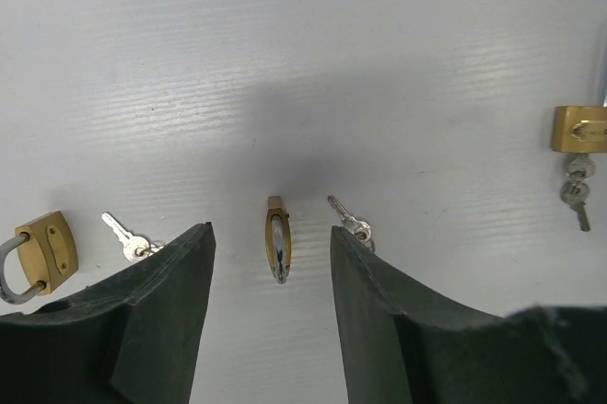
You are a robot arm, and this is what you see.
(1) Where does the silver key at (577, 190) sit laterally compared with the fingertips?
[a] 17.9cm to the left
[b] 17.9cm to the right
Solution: b
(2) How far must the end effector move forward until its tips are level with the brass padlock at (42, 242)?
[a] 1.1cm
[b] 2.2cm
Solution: b
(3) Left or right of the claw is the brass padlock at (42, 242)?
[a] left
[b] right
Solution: a
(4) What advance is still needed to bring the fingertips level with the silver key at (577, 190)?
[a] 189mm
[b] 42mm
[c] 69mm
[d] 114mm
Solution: c
